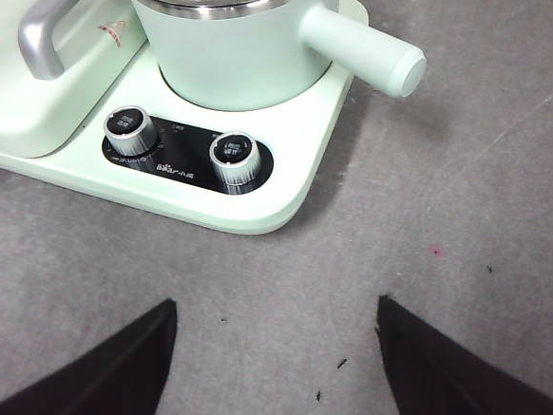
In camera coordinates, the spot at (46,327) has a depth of thirty-one centimetres.
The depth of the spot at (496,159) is thirty-six centimetres.
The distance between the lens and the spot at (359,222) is thirty-four centimetres.
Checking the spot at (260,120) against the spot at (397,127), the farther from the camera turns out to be the spot at (397,127).
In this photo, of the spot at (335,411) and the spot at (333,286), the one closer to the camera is the spot at (335,411).
